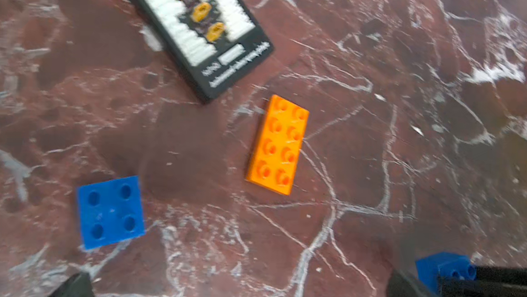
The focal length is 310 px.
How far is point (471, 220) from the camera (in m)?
0.292
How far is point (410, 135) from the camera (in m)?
0.287
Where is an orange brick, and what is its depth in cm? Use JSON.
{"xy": [283, 126], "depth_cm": 23.0}
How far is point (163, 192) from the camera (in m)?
0.199
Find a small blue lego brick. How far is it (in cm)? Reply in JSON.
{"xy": [111, 210], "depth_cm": 16.8}
